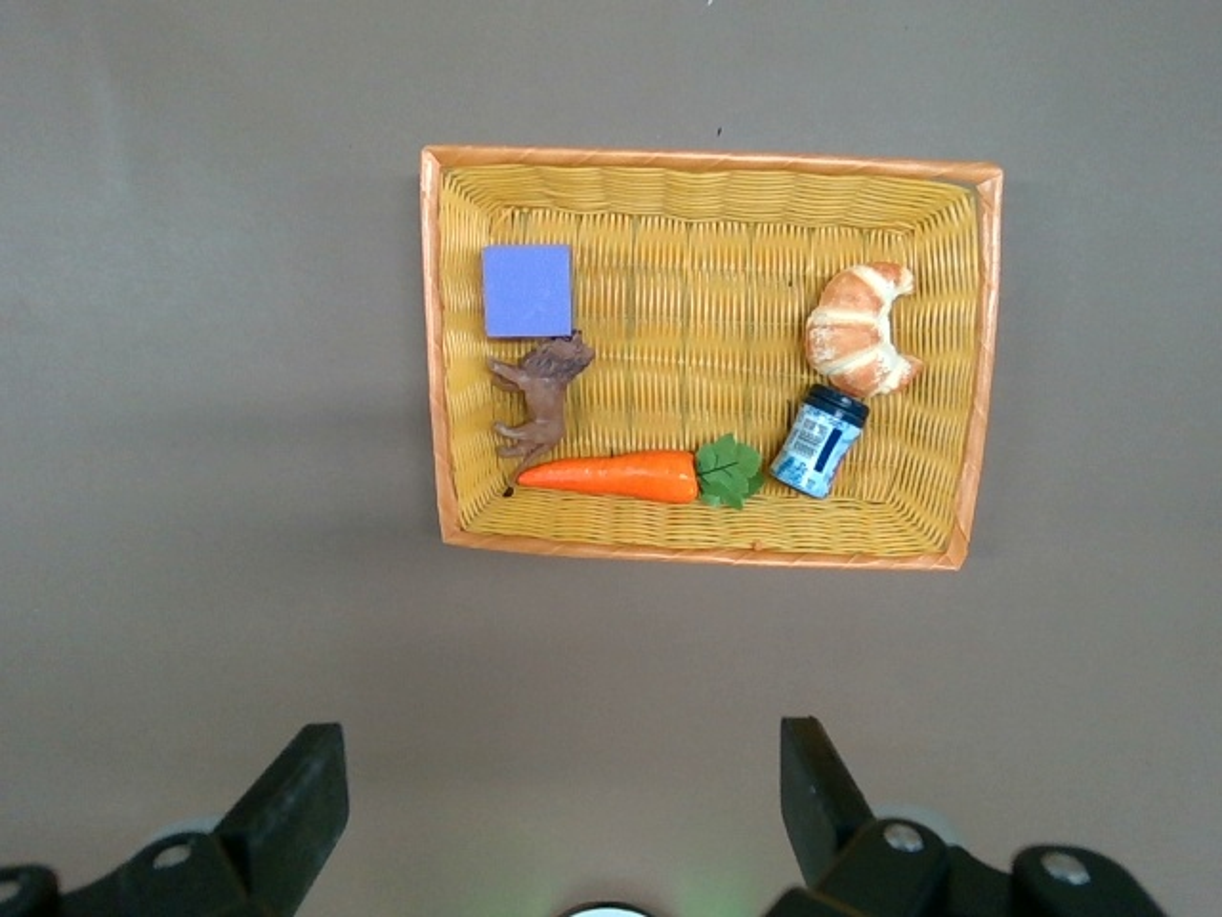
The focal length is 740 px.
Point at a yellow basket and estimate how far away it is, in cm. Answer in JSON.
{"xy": [707, 253], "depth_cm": 56.3}
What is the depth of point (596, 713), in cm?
64.3
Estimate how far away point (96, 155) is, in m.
0.57
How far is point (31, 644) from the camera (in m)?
0.65
